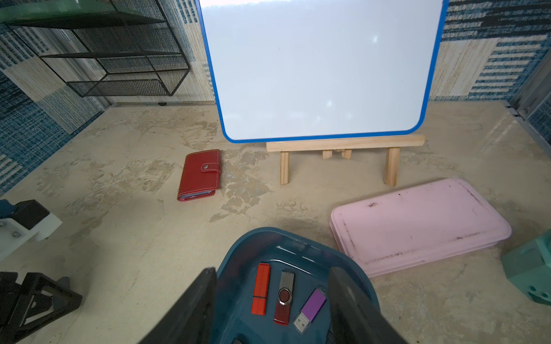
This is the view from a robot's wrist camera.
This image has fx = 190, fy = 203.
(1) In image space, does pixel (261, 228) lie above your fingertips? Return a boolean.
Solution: True.
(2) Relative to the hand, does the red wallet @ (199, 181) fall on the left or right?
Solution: Confirmed: left.
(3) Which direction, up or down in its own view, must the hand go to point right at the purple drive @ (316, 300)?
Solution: Nudge it down.
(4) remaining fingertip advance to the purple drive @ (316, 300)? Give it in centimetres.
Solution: 8.3 centimeters along the approach axis.
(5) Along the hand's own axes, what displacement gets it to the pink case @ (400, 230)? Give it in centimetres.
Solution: The hand-frame displacement from the fingertips to the pink case @ (400, 230) is 16.6 centimeters to the right, 8.9 centimeters down and 13.2 centimeters forward.
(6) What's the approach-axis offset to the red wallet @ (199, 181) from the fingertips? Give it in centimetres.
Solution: Approximately 26.8 centimeters.
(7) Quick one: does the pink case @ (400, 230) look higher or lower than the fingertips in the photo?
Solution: In the photo, the pink case @ (400, 230) appears higher than the fingertips.
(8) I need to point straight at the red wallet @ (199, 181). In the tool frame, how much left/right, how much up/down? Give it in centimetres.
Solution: You'd move 14.5 centimeters to the left and 10.0 centimeters down.
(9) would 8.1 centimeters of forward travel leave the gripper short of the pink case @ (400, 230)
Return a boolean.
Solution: True
